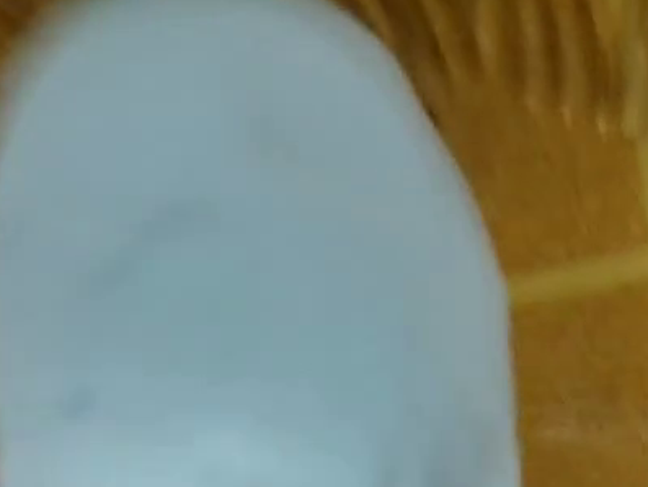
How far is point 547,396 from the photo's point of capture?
0.525ft

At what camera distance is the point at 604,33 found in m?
0.151

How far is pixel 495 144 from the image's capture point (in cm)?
15.5

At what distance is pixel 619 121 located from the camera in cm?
15.3

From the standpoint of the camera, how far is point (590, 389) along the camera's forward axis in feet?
0.524
